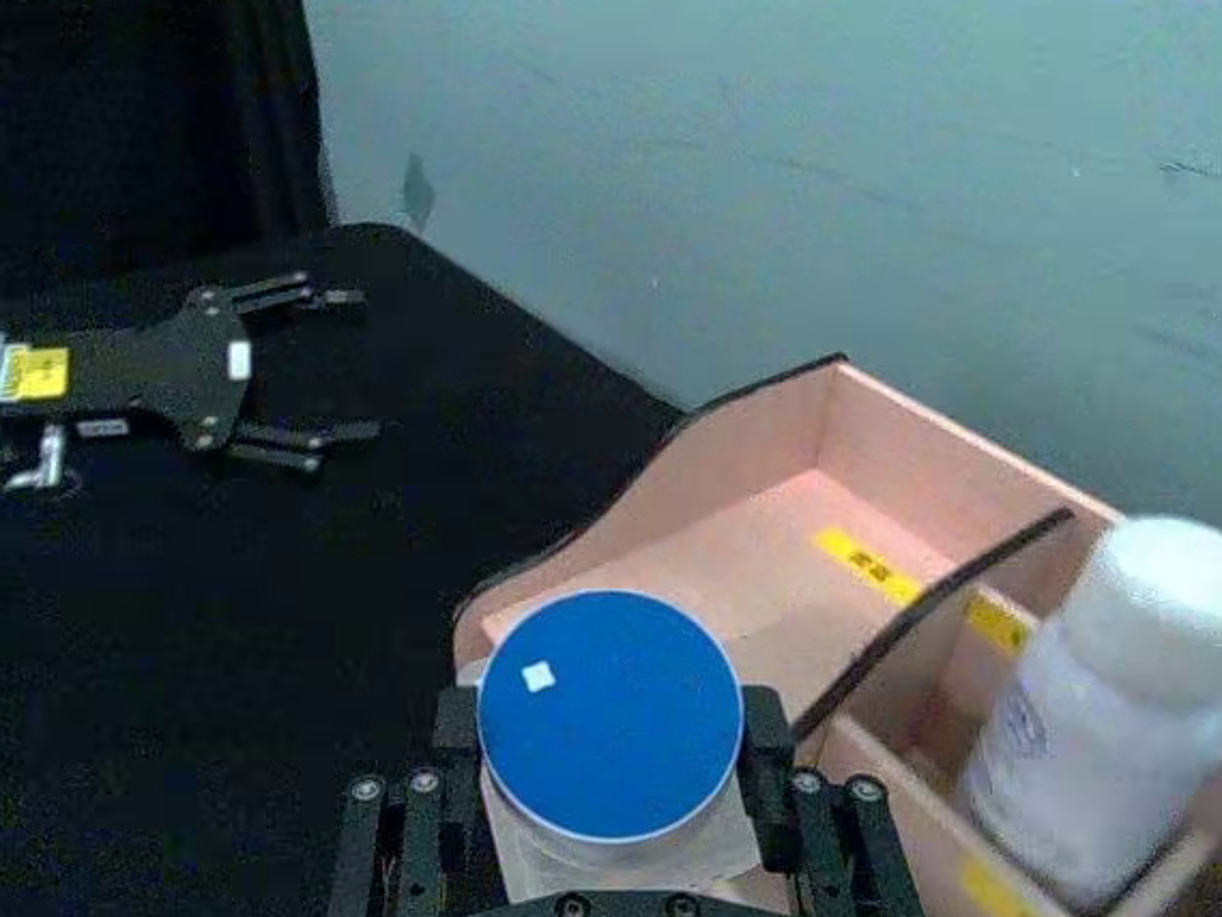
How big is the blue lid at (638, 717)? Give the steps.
Actual size ~ 4.6 cm
Edges: (479, 717), (742, 717)
Size in pixels = 742 - 479 = 263 px
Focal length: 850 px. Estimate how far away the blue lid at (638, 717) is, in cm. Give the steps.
Depth = focal length * actual size / size in pixels = 850 * 4.6 / 263 = 14.9 cm
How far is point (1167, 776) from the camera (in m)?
0.18
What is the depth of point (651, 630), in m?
0.16
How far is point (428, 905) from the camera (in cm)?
11.3
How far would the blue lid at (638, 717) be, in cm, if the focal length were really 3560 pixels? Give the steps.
Depth = focal length * actual size / size in pixels = 3560 * 4.6 / 263 = 62.3 cm
